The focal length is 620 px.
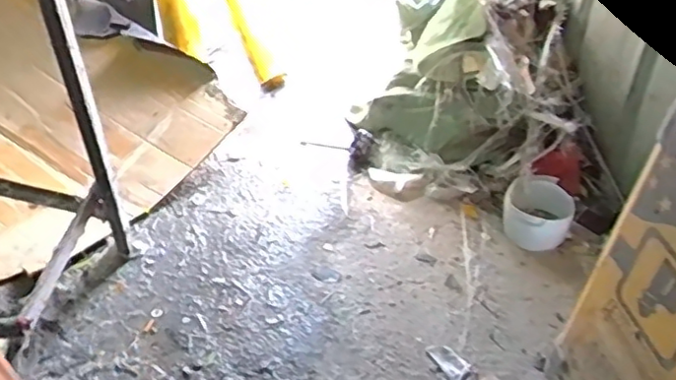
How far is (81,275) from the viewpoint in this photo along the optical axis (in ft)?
4.166

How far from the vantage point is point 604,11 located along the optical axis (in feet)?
5.111

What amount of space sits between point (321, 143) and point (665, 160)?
107.9 centimetres

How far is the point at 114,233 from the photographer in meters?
1.299

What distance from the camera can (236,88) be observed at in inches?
73.73

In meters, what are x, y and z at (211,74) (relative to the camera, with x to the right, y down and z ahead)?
(-0.338, -0.309, 1.653)

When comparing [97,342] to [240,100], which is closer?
[97,342]

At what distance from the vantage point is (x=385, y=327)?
4.027ft

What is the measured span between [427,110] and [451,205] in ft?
0.814

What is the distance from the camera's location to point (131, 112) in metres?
1.603

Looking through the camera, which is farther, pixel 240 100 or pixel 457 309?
pixel 240 100

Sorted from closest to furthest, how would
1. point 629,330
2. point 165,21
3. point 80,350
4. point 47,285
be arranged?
point 629,330 < point 47,285 < point 80,350 < point 165,21

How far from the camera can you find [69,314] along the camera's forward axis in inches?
47.17

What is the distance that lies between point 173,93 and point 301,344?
0.803 metres

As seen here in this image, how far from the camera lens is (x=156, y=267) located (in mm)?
1304

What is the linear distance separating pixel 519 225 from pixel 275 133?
0.714 meters

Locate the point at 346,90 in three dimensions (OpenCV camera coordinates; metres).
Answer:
(0.029, -0.352, 2.179)

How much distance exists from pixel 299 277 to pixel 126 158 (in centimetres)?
54.3

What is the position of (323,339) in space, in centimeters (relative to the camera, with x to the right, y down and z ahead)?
(-2.8, 28.8, 119.3)

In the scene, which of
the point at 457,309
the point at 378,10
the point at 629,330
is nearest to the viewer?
the point at 629,330

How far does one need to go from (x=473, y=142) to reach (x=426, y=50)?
25.9 cm

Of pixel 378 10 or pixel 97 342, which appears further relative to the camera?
pixel 378 10

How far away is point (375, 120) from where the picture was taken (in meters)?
1.664
